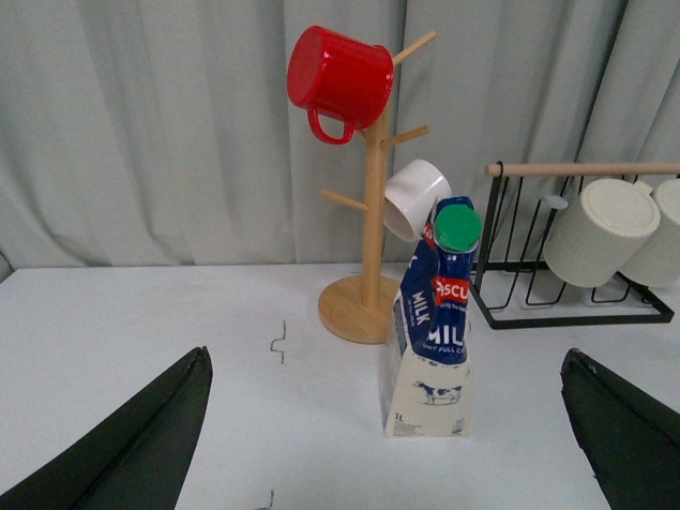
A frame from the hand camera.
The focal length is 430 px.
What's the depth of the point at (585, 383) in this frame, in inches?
3.6 in
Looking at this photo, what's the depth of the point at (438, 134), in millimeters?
500 mm
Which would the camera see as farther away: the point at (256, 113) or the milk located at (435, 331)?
the point at (256, 113)
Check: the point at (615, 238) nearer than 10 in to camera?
nope
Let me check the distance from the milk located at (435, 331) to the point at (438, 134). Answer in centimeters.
28.7 cm
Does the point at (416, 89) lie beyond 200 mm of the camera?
yep
